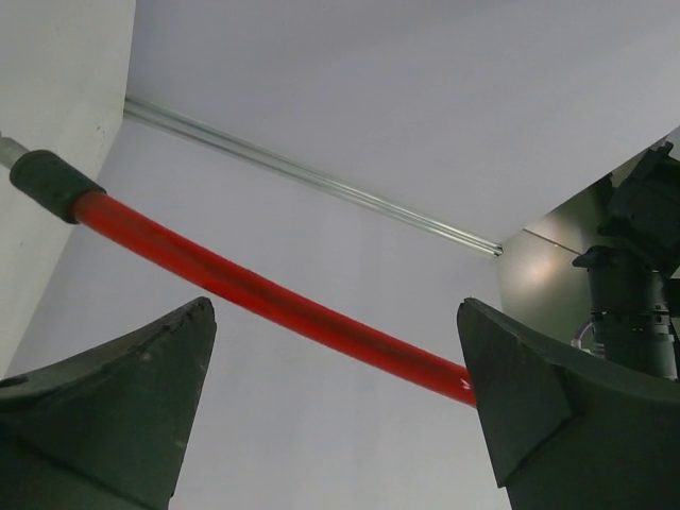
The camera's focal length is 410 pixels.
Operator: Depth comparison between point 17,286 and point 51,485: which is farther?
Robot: Point 17,286.
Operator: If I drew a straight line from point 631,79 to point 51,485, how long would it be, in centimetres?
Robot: 87.8cm.
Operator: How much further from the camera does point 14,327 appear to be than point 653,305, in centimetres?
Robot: 9.9cm.
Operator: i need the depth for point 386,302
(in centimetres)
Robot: 86.5cm.
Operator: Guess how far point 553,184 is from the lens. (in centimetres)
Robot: 89.7cm.
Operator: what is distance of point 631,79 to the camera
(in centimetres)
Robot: 68.2cm.
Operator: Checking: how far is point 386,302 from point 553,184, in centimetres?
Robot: 44.8cm.
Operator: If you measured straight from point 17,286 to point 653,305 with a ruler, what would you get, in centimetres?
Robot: 58.3cm.
